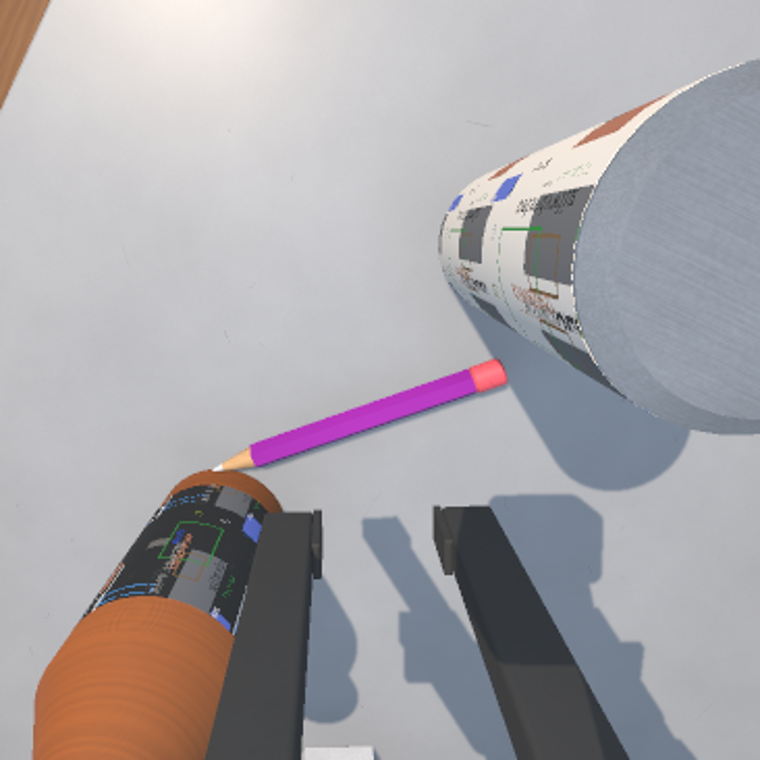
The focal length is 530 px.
how far do I still have to push forward to be even with the pencil
~0.071 metres

how far in front of the tool tip is the spot at pixel (351, 343), along the approach
~0.082 metres

Looking at the image, how far left or right of the fingertips is the bottle?
Left by 0.056 metres

How far do I need to slide sideways to line up with the can?
Right by 0.036 metres

Should the arm shift up or down, in the image from its camera, to be aimed at the spot at pixel (351, 343)?
Up

How far do I need to slide sideways to line up with the spot at pixel (449, 100)?
Right by 0.029 metres

